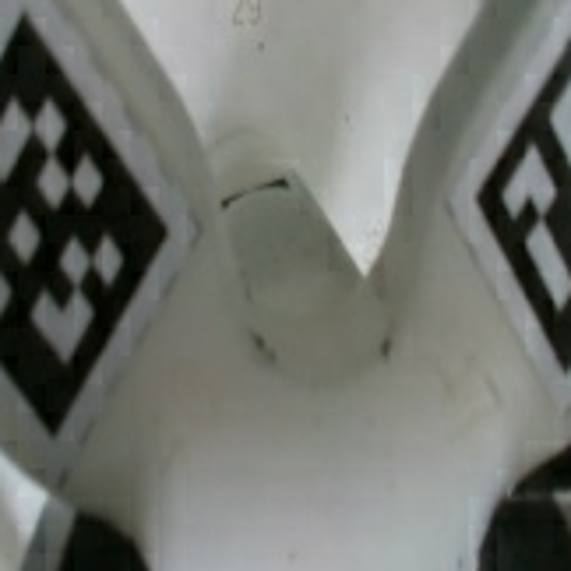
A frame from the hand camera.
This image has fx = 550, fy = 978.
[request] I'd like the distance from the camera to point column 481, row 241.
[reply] About 2.6 inches
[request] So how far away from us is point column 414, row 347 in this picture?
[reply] About 2.7 inches
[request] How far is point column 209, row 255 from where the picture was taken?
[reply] About 2.5 inches
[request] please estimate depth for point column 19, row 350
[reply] About 2.5 inches
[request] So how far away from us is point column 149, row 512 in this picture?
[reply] About 2.8 inches
